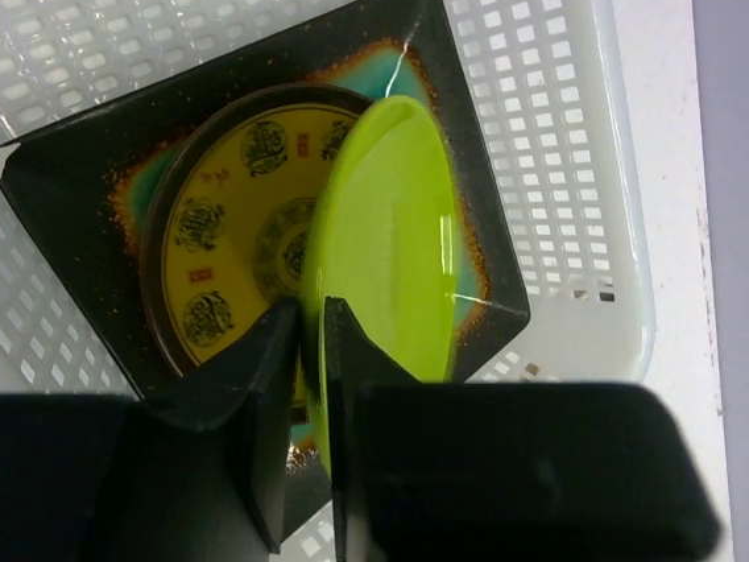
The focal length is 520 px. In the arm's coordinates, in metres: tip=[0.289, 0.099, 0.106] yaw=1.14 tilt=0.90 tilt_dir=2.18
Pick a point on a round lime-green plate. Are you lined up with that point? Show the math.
Round lime-green plate: at (384, 251)
Spot straight below the gripper: (220, 272)
Offset right in the image ≈ 0.048 m
Offset up in the image ≈ 0.010 m
Image right, in the arm's axes = (cos(yaw), sin(yaw)) = (cos(1.14), sin(1.14)) = (0.418, 0.909)
Image up, in the arm's axes = (-sin(yaw), cos(yaw)) = (-0.909, 0.418)
Move = offset right × image right + offset up × image up = 0.048 × (0.418, 0.909) + 0.010 × (-0.909, 0.418) = (0.011, 0.048) m
New position = tip + move = (0.289, 0.099) + (0.011, 0.048) = (0.300, 0.147) m
Length of the move = √(0.011² + 0.048²) = 0.049 m
Lined up (within 0.02 m)? 0.049 ≥ 0.02, so no
